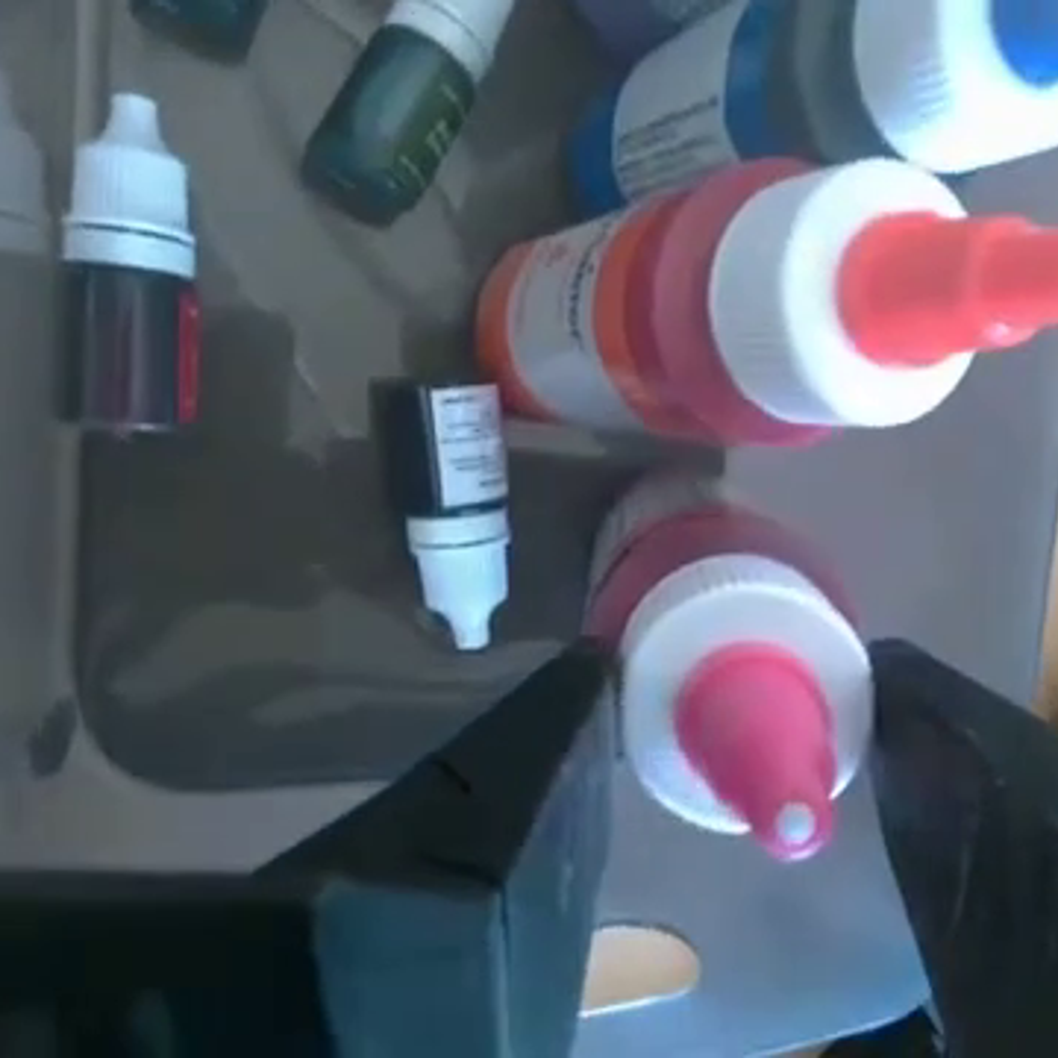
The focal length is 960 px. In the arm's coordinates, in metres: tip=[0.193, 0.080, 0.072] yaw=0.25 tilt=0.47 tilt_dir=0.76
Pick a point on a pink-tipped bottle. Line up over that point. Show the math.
Pink-tipped bottle: pixel (721, 692)
Where the gripper would land: (740, 688)
Offset right in the image ≈ -0.009 m
Offset up in the image ≈ 0.004 m
Image right, in the arm's axes = (cos(yaw), sin(yaw)) = (cos(0.25), sin(0.25)) = (0.969, 0.247)
Image up, in the arm's axes = (-sin(yaw), cos(yaw)) = (-0.247, 0.969)
Move = offset right · image right + offset up · image up = -0.009 · (0.969, 0.247) + 0.004 · (-0.247, 0.969) = (-0.010, 0.002) m
New position = tip + move = (0.193, 0.080) + (-0.010, 0.002) = (0.183, 0.082) m
Length of the move = √((-0.010)² + 0.002²) = 0.010 m
Lined up to begin with (within 0.02 m)? 0.010 < 0.02, so yes
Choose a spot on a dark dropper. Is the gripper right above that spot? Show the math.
Dark dropper: pixel (456, 515)
Where the gripper would land: (740, 688)
Offset right in the image ≈ -0.016 m
Offset up in the image ≈ 0.013 m
Image right, in the arm's axes = (cos(yaw), sin(yaw)) = (cos(0.25), sin(0.25)) = (0.969, 0.247)
Image up, in the arm's axes = (-sin(yaw), cos(yaw)) = (-0.247, 0.969)
Move = offset right · image right + offset up · image up = -0.016 · (0.969, 0.247) + 0.013 · (-0.247, 0.969) = (-0.019, 0.009) m
New position = tip + move = (0.193, 0.080) + (-0.019, 0.009) = (0.174, 0.089) m
Length of the move = √((-0.019)² + 0.009²) = 0.021 m
Lined up (within 0.02 m)? 0.021 ≥ 0.02, so no
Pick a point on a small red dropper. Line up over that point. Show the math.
Small red dropper: pixel (130, 280)
Where the gripper would land: (740, 688)
Offset right in the image ≈ -0.063 m
Offset up in the image ≈ 0.050 m
Image right, in the arm's axes = (cos(yaw), sin(yaw)) = (cos(0.25), sin(0.25)) = (0.969, 0.247)
Image up, in the arm's axes = (-sin(yaw), cos(yaw)) = (-0.247, 0.969)
Move = offset right · image right + offset up · image up = -0.063 · (0.969, 0.247) + 0.050 · (-0.247, 0.969) = (-0.073, 0.033) m
New position = tip + move = (0.193, 0.080) + (-0.073, 0.033) = (0.120, 0.113) m
Length of the move = √((-0.073)² + 0.033²) = 0.080 m
Lined up to begin with (within 0.02 m)? 0.080 ≥ 0.02, so no
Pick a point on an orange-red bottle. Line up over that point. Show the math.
Orange-red bottle: pixel (736, 295)
Where the gripper would land: (740, 688)
Offset right in the image ≈ -0.003 m
Offset up in the image ≈ 0.043 m
Image right, in the arm's axes = (cos(yaw), sin(yaw)) = (cos(0.25), sin(0.25)) = (0.969, 0.247)
Image up, in the arm's axes = (-sin(yaw), cos(yaw)) = (-0.247, 0.969)
Move = offset right · image right + offset up · image up = -0.003 · (0.969, 0.247) + 0.043 · (-0.247, 0.969) = (-0.014, 0.041) m
New position = tip + move = (0.193, 0.080) + (-0.014, 0.041) = (0.179, 0.121) m
Length of the move = √((-0.014)² + 0.041²) = 0.043 m
Lined up to begin with (within 0.02 m)? 0.043 ≥ 0.02, so no
